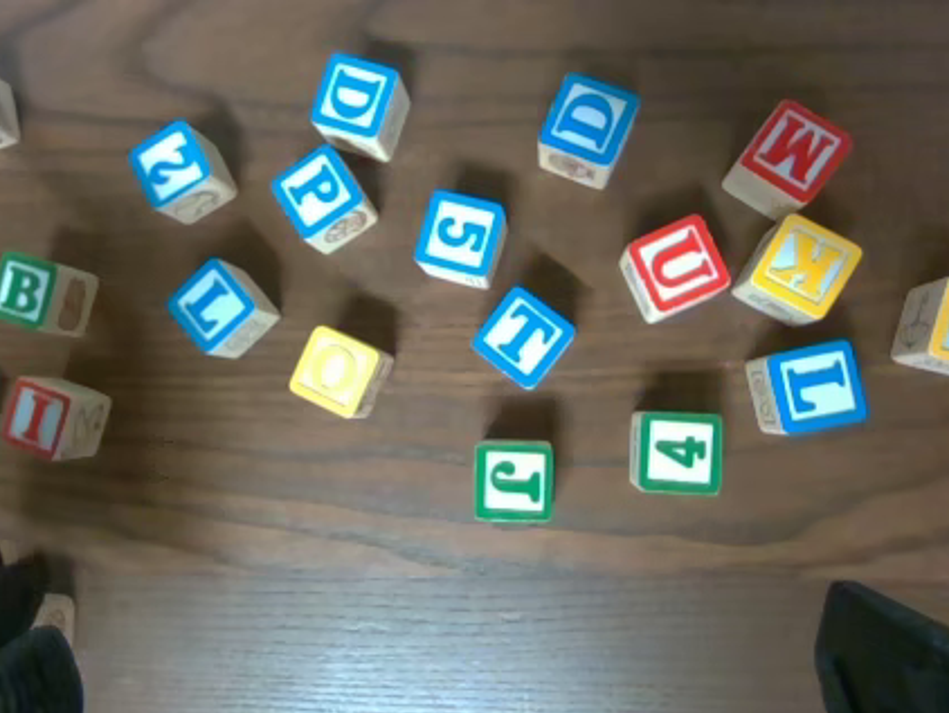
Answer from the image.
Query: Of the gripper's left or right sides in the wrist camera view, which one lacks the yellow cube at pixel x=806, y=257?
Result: left
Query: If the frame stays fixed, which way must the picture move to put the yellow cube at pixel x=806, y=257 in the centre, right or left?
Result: left
